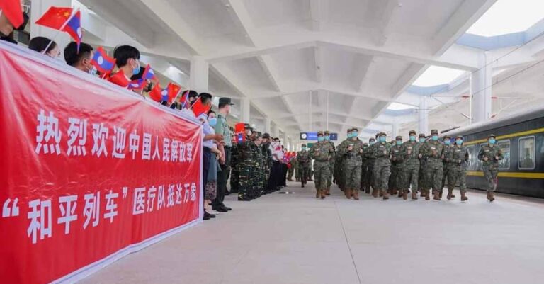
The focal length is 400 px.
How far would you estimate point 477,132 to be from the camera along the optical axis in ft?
42.1

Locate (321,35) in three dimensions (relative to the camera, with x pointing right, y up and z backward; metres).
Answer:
(1.62, 3.50, -13.02)

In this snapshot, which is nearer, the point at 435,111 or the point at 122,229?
the point at 122,229

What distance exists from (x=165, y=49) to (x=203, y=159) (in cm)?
782

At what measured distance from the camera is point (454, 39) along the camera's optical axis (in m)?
12.0

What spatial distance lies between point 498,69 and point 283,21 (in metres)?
8.95

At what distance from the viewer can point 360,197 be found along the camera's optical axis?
33.2 ft

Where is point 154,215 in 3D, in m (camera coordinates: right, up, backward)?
(-1.12, -0.71, -3.79)

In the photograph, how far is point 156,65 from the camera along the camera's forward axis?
14.5m

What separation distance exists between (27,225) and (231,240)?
85.8 inches

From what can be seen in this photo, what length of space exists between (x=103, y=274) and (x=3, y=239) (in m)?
0.94

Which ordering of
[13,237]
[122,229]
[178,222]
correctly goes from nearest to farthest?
1. [13,237]
2. [122,229]
3. [178,222]

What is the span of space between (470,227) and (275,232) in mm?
2553

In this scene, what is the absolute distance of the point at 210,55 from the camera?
1271cm

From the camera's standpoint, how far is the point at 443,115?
29766 millimetres

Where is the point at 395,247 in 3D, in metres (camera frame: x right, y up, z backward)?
(1.17, -1.00, -3.75)

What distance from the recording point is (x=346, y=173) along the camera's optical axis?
958 cm

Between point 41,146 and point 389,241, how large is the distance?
129 inches

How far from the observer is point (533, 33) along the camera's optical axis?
45.4 ft

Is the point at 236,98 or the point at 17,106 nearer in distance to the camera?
the point at 17,106

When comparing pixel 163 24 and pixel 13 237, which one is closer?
pixel 13 237

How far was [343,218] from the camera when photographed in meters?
5.84

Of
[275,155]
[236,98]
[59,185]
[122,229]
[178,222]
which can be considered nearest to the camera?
[59,185]
